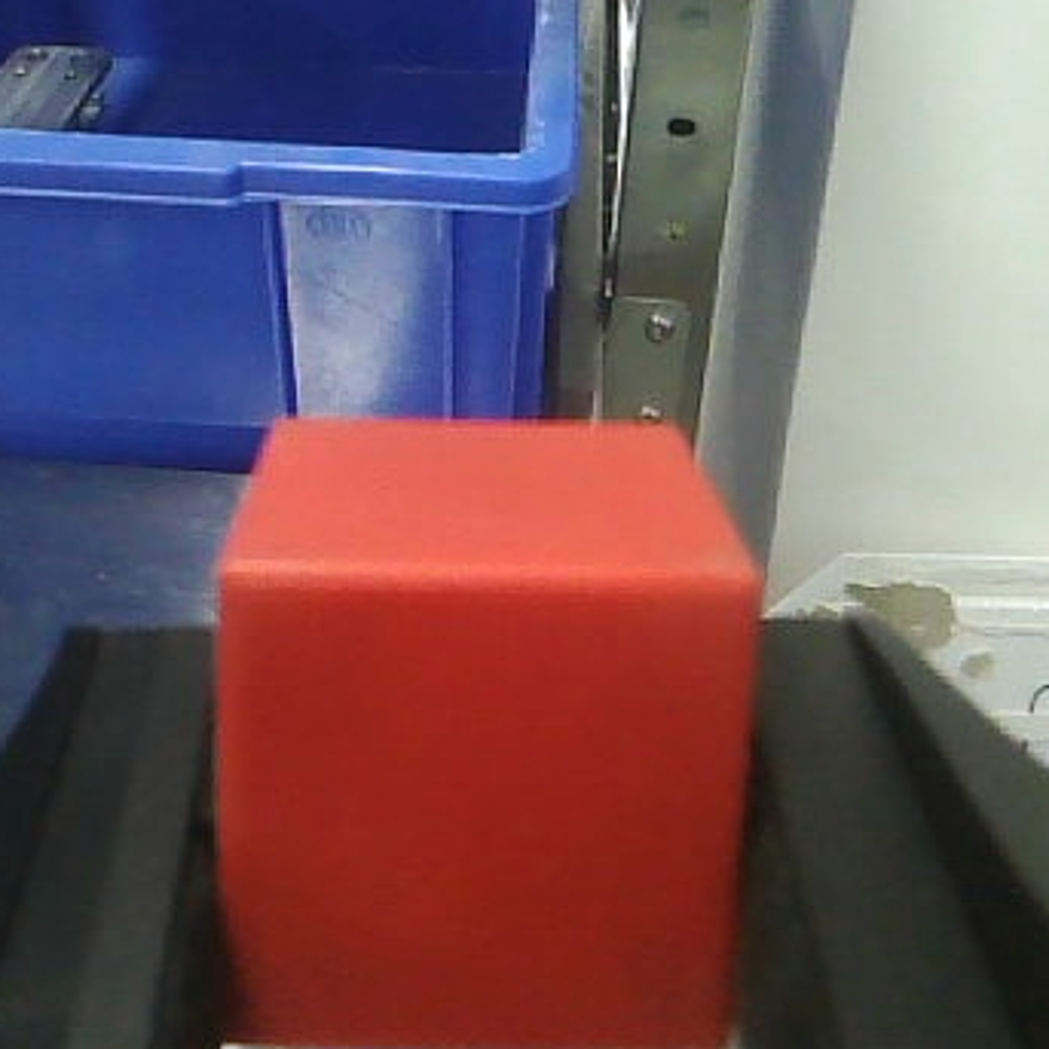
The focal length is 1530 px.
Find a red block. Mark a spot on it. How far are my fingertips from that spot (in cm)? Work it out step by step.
Where the fingertips would meet: at (463, 698), depth ≈ 12.0 cm
Red block: at (487, 625), depth ≈ 8.8 cm
Forward = object depth - fingertip depth = 8.8 - 12.0 = -3.2 cm
Right of the fingertips ≈ 0.1 cm
Down from the fingertips ≈ -1.2 cm
Total distance = √(forward² + right² + down²) = √((-3.2)² + 0.1² + (-1.2)²) = 3.4 cm
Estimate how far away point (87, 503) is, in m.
0.584
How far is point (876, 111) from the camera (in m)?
0.751
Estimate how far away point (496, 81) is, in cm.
98.4
